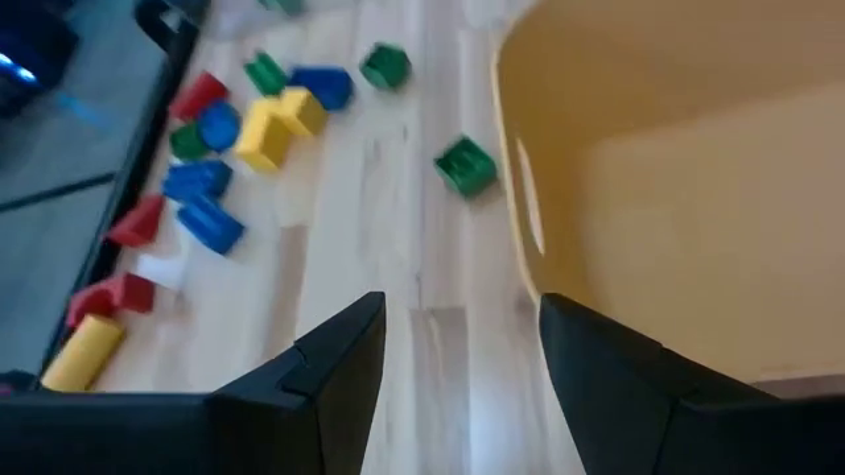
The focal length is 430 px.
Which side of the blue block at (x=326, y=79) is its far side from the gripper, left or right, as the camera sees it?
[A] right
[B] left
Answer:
B
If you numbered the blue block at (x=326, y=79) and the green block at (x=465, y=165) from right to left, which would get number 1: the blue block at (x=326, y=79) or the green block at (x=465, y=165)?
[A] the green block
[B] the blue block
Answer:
A
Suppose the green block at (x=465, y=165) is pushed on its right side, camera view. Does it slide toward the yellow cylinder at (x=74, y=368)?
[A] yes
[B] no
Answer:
A
